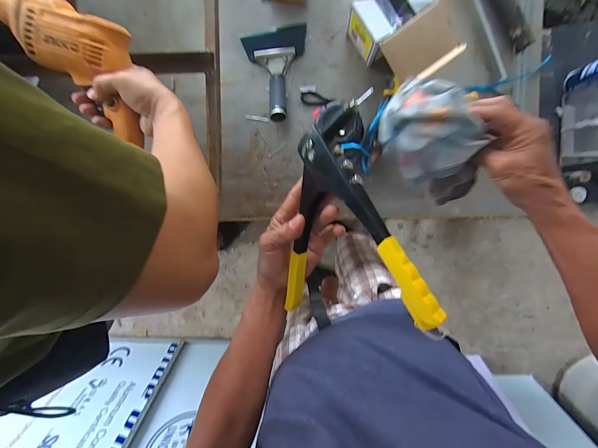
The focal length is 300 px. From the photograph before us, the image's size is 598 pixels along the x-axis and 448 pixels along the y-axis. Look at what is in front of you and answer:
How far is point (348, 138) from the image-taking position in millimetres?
517

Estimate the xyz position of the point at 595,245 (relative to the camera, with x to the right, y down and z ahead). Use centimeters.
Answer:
(30.3, 2.2, 30.3)

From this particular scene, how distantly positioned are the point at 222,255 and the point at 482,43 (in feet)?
3.73

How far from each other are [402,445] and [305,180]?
0.26 metres

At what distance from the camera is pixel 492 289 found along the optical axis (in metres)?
1.34

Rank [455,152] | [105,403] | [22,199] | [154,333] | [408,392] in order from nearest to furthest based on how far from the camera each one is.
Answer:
[22,199]
[408,392]
[455,152]
[105,403]
[154,333]

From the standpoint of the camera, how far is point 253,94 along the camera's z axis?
0.56 m

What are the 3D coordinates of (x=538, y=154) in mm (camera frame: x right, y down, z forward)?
(259, -75, 320)

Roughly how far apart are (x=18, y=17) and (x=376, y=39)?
496 millimetres

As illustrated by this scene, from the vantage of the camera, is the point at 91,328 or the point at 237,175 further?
the point at 237,175

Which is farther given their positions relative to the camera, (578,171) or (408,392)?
(578,171)

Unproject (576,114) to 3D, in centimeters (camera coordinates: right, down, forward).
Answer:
(62.7, -24.9, 66.9)

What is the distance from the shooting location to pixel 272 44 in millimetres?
543

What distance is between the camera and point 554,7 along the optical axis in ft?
3.68

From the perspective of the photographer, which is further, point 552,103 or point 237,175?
point 552,103

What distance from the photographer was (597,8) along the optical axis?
3.623 feet

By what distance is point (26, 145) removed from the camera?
12.0cm

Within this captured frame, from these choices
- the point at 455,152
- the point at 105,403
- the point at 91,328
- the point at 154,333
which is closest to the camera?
the point at 455,152

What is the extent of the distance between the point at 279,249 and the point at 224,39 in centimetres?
42.3

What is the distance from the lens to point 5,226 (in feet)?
0.37

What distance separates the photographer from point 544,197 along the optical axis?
32.1 cm

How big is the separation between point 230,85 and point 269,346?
46.5 centimetres

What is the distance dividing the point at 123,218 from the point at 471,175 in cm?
38.3
